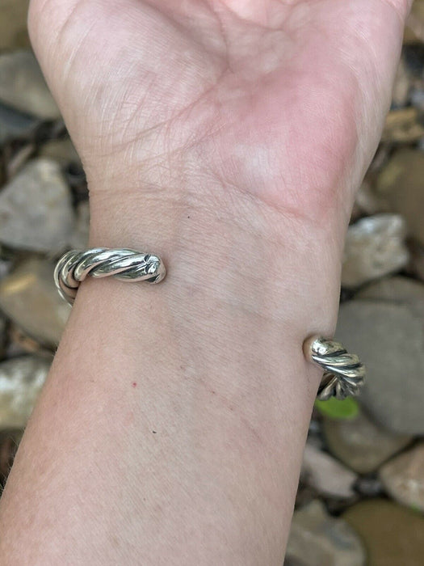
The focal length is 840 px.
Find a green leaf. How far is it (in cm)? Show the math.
Pixel: (338, 407)
Endpoints: (315, 406), (358, 409)
Span in the image = sqrt((358 - 315)**2 + (409 - 406)**2) = 43 px
True span ~ 1.7 cm
Distance = focal length * true span / span in the image = 840 * 1.7 / 43 = 33.2 cm
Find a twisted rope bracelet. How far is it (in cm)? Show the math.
Pixel: (153, 272)
Endpoints: (66, 252), (364, 376)
Span in the image = sqrt((364 - 66)**2 + (376 - 252)**2) = 323 px
True span ~ 7.9 cm
Distance = focal length * true span / span in the image = 840 * 7.9 / 323 = 20.5 cm
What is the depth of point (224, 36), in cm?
25.5
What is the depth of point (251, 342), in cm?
20.6
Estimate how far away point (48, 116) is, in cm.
40.1
